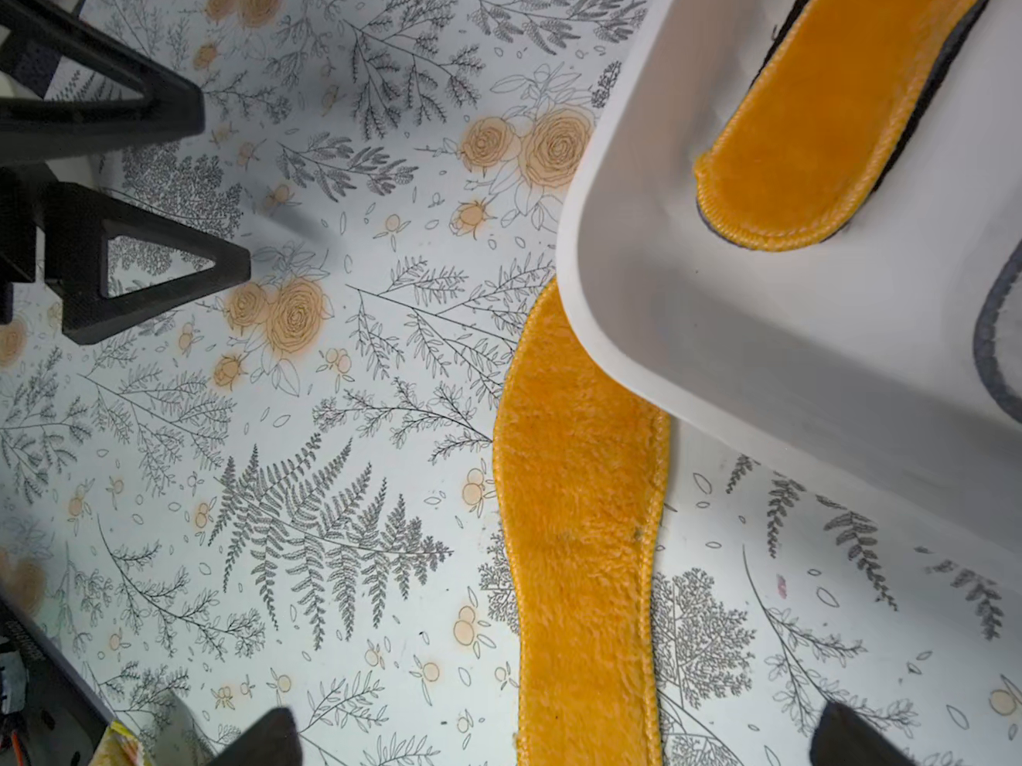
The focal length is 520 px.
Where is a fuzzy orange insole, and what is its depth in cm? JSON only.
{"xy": [788, 172], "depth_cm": 18.6}
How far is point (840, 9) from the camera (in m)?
0.187
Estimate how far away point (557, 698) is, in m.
0.215
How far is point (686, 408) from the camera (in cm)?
15.1
